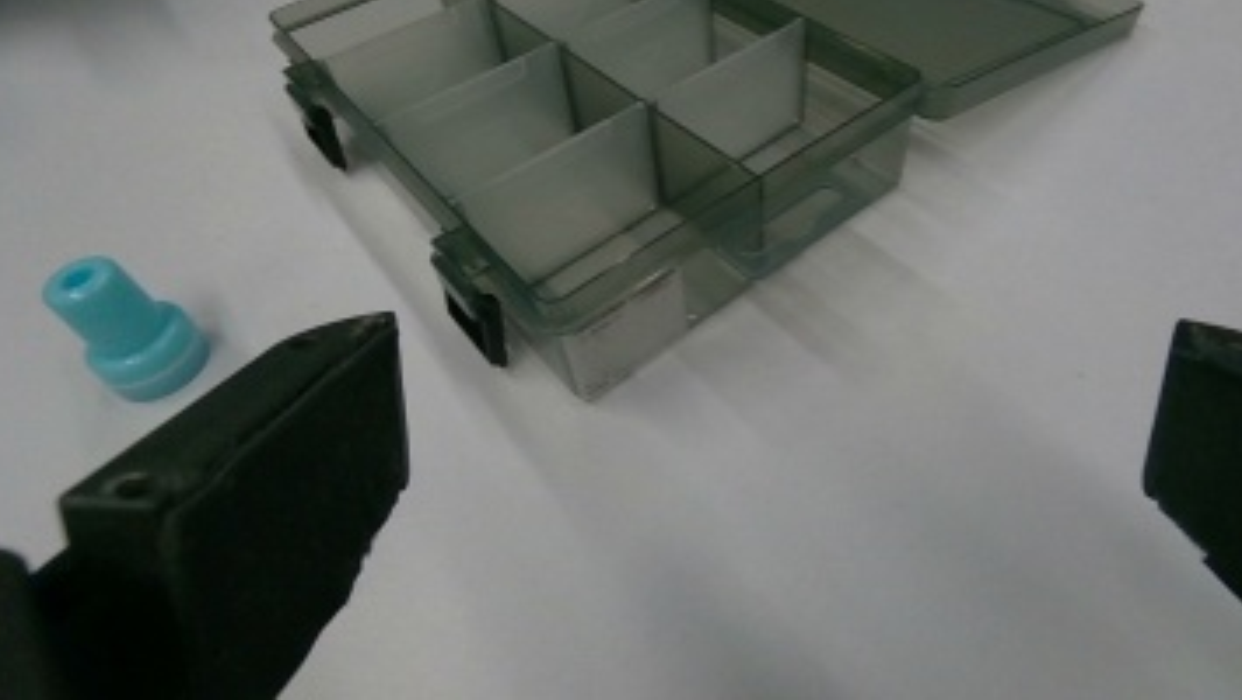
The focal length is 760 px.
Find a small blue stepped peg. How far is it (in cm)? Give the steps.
Position in the image: (145, 341)
Opposite edges: (89, 360), (150, 298)
Size in pixels = √((150 - 89)² + (360 - 298)²) = 87 px
Actual size ≈ 2.3 cm
Depth = focal length · actual size / size in pixels = 760 · 2.3 / 87 = 20.1 cm
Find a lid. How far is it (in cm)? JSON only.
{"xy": [981, 15], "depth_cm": 31.1}
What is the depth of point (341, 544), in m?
0.07
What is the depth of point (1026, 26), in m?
0.30
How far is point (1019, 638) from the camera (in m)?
0.15
